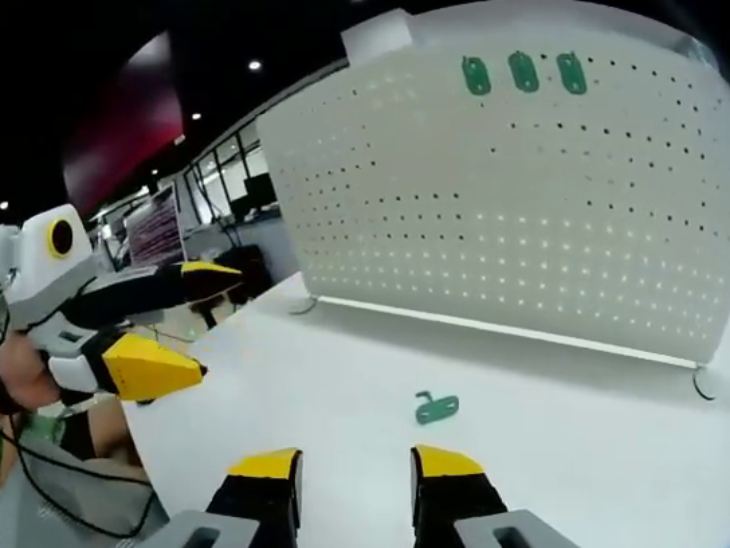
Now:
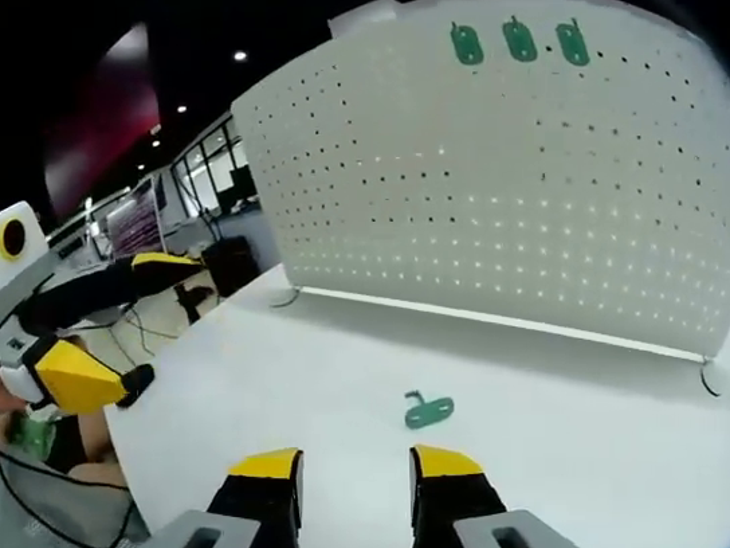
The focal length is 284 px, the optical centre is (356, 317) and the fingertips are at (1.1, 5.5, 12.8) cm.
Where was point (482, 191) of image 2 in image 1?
[488, 209]
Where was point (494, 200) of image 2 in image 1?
[500, 218]
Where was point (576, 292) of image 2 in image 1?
[574, 302]
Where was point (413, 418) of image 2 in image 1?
[423, 414]
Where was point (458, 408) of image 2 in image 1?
[463, 407]
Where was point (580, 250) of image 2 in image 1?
[578, 264]
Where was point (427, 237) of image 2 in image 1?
[438, 252]
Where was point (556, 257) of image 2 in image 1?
[555, 270]
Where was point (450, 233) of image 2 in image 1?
[458, 248]
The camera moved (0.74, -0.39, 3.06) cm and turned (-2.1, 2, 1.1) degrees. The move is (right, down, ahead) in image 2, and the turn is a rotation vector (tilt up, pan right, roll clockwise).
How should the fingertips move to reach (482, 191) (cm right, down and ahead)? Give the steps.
In image 1: (488, 209)
Lens distortion: too large to triangulate
Depth by eye ≈ 24.4 cm
Right of the camera ≈ 12.6 cm
Down from the camera ≈ -12.6 cm
Offset = (right, down, depth) − fingertips = (12.6, -12.6, 24.4) − (1.1, 5.5, 12.8) = (11.5, -18.1, 11.6) cm
Would closing now pinch that exact spot? no
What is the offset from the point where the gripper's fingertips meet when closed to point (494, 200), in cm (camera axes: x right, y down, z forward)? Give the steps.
In image 1: (500, 218)
Lens distortion: too large to triangulate
Depth by eye ≈ 24.3 cm
Right of the camera ≈ 13.8 cm
Down from the camera ≈ -11.7 cm
Offset = (right, down, depth) − fingertips = (13.8, -11.7, 24.3) − (1.1, 5.5, 12.8) = (12.7, -17.2, 11.5) cm
Would closing now pinch that exact spot? no
